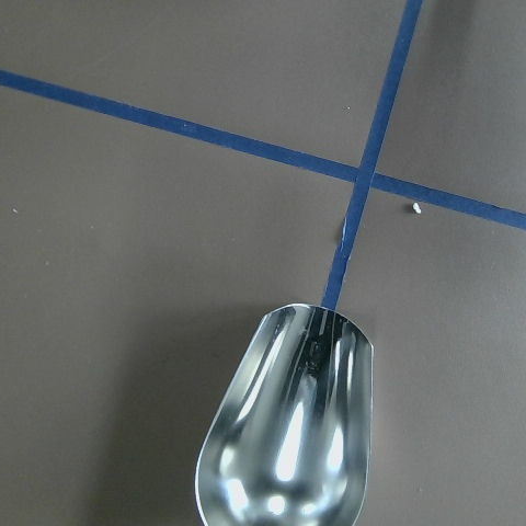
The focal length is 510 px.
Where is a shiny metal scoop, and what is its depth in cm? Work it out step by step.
Location: (285, 452)
Edge pixels: (216, 415), (370, 415)
Apparent size = 370 - 216 = 154 px
Real size ≈ 9.3 cm
Depth = focal length × real size / apparent size = 510 × 9.3 / 154 = 30.8 cm
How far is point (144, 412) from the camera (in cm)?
32.5
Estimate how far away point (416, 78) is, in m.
0.331
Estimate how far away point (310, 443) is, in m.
0.300
